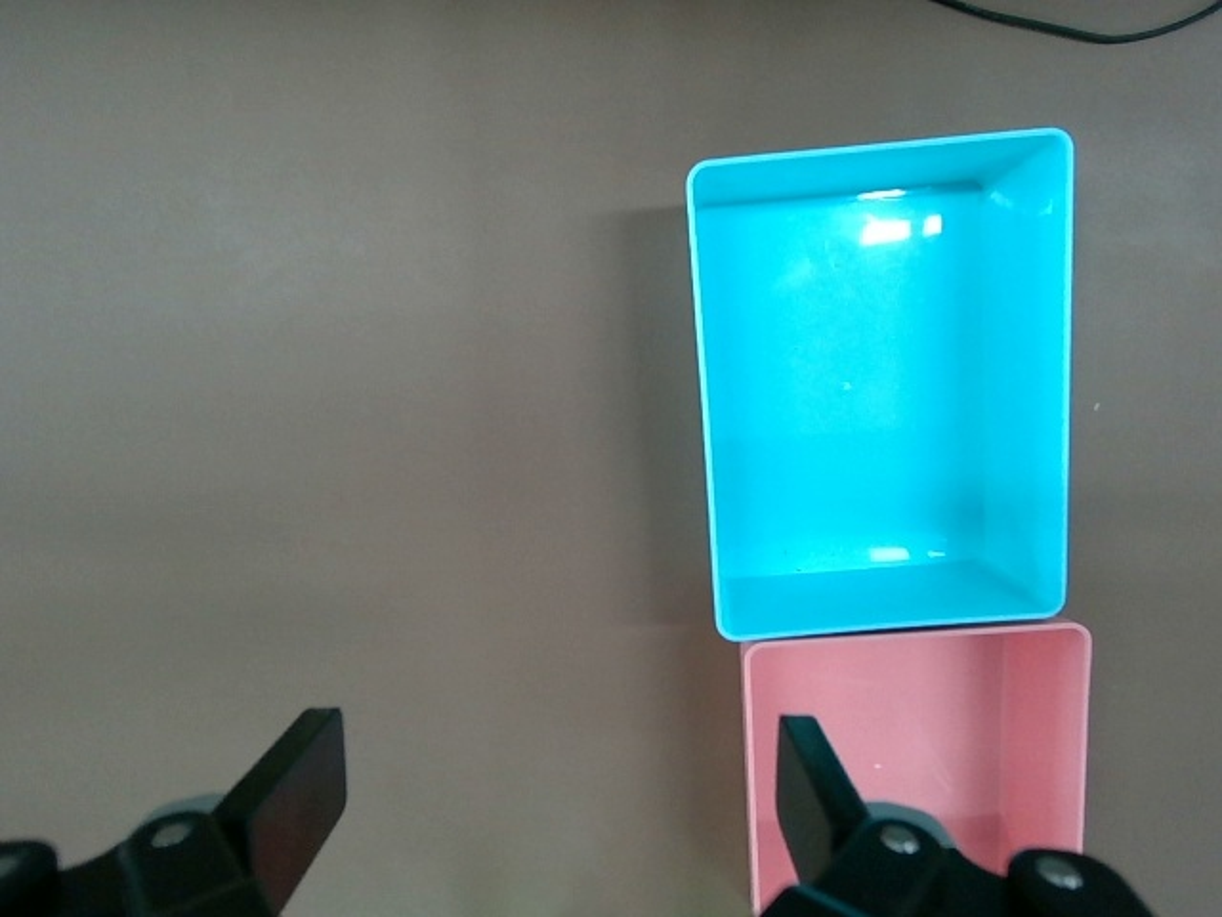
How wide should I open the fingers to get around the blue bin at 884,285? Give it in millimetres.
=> 252 millimetres.
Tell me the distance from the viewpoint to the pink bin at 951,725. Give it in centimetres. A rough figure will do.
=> 63 centimetres.
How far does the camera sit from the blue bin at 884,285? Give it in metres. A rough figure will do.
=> 0.57 metres.
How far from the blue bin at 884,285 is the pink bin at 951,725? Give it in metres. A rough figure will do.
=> 0.37 metres.
